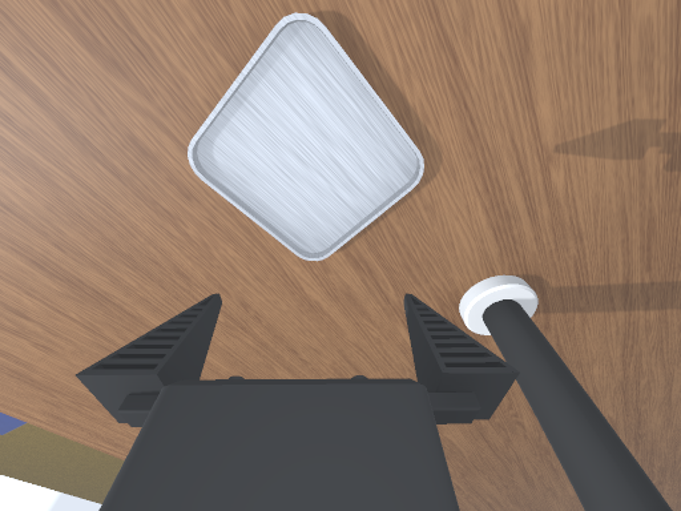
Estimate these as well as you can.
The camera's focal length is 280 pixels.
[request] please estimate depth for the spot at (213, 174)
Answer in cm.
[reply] 26.8 centimetres
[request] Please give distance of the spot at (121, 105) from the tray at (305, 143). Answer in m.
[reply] 0.153 metres
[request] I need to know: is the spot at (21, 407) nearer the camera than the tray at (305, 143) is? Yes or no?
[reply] no
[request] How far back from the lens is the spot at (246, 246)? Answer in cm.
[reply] 31.7 centimetres
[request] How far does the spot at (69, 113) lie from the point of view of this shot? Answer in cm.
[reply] 23.9 centimetres
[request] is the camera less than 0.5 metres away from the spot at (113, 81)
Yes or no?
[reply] yes
